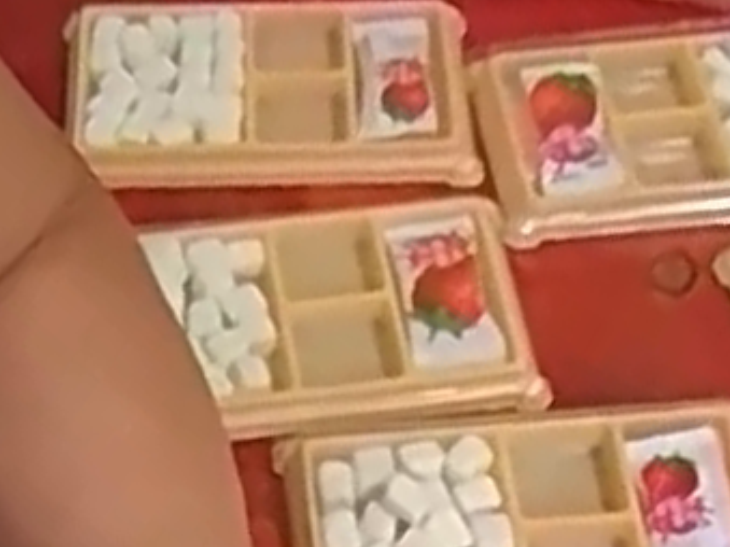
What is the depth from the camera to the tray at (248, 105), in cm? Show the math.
Edge pixels: (65, 94), (465, 92)
Actual size parallel to the image plane ~ 13.5 cm
Size in pixels = sqrt((465 - 65)**2 + (94 - 92)**2) = 400 px
Focal length ~ 1620 px
Distance = focal length * actual size / size in pixels = 1620 * 13.5 / 400 = 54.7 cm
